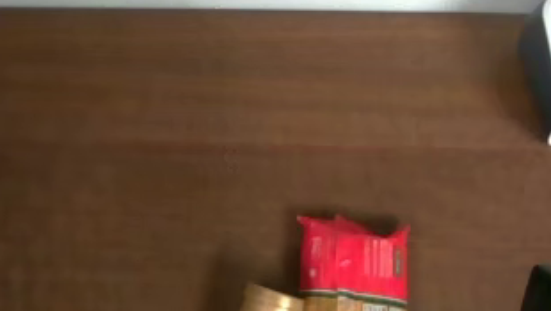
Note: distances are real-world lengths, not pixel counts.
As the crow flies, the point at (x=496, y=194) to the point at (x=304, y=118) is 184 millimeters.
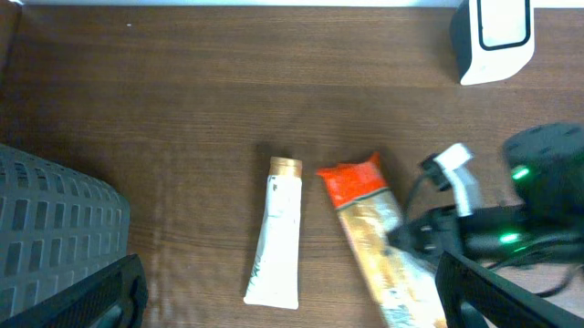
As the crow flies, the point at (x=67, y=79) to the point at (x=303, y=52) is 413 millimeters.
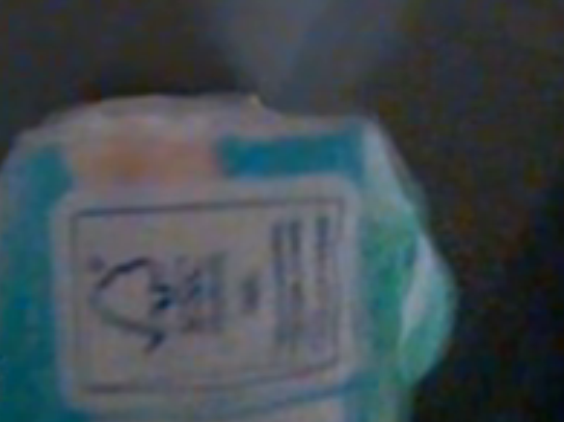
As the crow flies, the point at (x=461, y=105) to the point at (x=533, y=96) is 9 millimeters.
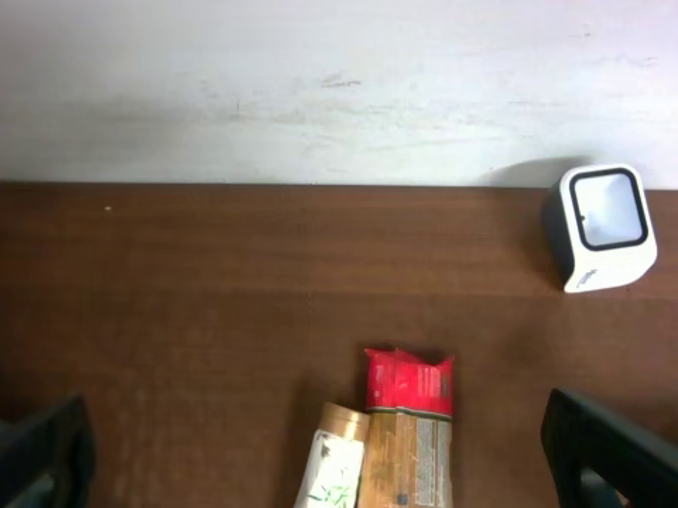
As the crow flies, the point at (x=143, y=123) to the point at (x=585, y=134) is 495 millimeters.
